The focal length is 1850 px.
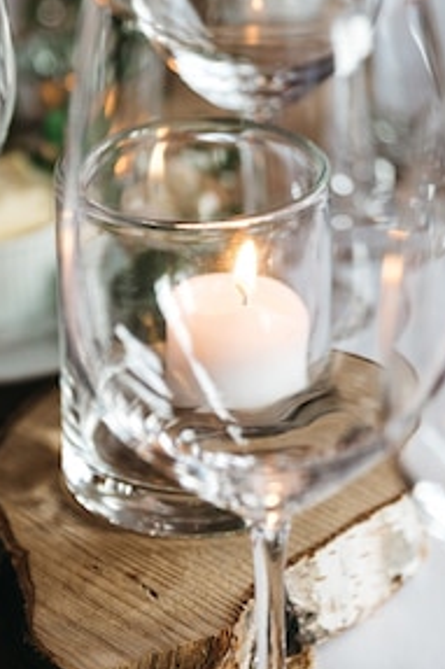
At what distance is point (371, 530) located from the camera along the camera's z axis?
766 millimetres

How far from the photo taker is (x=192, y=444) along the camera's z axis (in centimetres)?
64

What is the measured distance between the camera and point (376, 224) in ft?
2.15

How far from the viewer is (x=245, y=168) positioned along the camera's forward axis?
2.51 ft

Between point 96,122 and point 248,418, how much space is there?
139mm

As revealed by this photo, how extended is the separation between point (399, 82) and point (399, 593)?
0.77 ft

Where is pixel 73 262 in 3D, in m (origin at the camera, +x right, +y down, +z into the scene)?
(-0.05, -0.02, 0.61)

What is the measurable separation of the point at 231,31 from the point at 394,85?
213mm

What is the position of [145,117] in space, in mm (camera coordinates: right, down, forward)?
(-38, -108, 922)

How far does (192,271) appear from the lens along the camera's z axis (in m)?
0.68

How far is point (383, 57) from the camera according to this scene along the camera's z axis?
2.18 ft

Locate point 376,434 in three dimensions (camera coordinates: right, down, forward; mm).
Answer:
(49, 32, 593)

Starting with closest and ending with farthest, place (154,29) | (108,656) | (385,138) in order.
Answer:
(108,656)
(154,29)
(385,138)

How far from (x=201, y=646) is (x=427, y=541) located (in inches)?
5.7

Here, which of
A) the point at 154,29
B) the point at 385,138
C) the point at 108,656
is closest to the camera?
the point at 108,656

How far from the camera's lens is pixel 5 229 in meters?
0.97

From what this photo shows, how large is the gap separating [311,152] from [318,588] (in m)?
0.18

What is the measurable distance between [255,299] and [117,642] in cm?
14

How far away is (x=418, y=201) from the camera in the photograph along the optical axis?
1.94 ft

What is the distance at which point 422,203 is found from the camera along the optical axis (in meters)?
0.59

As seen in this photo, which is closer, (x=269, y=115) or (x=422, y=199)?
(x=422, y=199)

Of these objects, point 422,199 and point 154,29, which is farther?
point 154,29

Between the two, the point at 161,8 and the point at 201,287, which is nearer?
the point at 201,287
